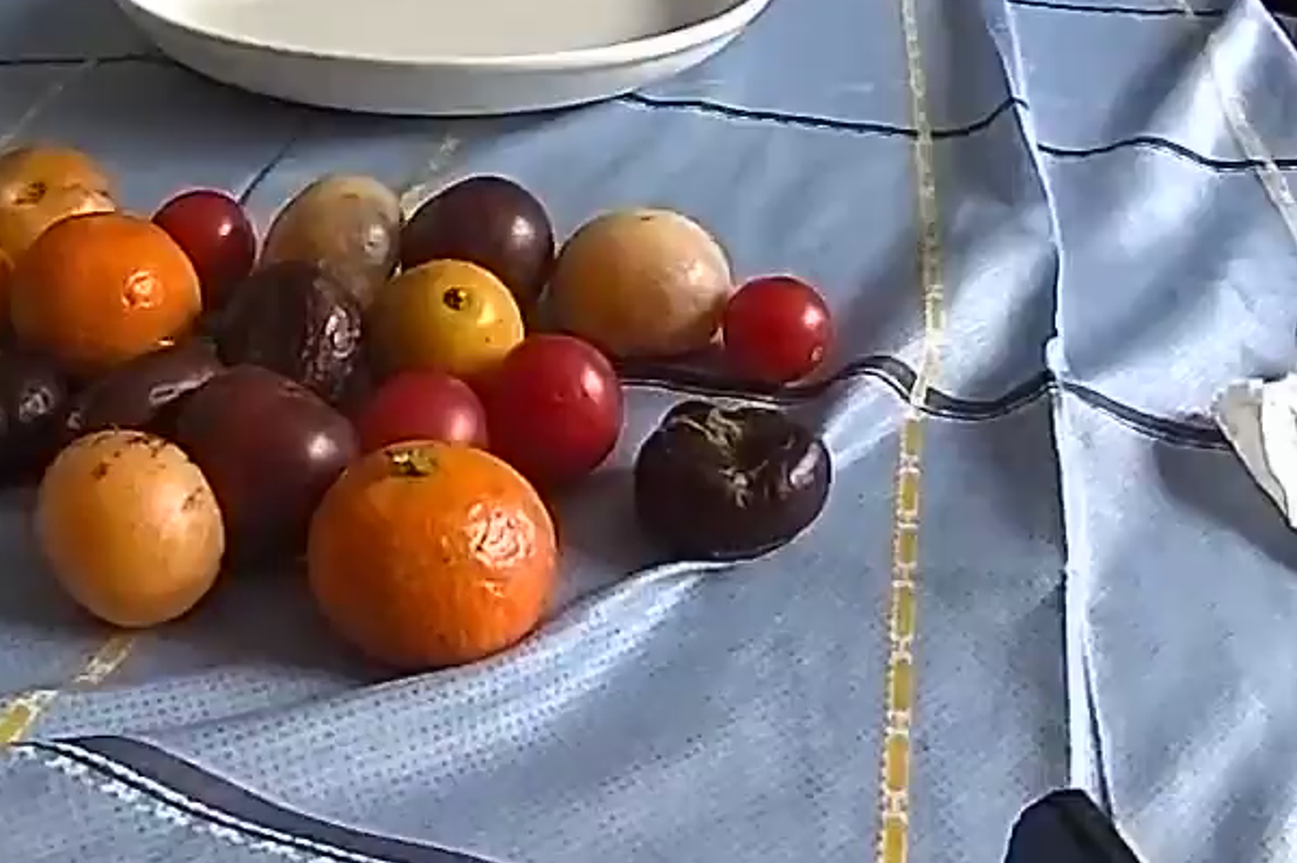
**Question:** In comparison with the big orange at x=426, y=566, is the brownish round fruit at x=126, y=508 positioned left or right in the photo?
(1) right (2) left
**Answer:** (2)

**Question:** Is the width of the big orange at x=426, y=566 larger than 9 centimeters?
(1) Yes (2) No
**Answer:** (2)

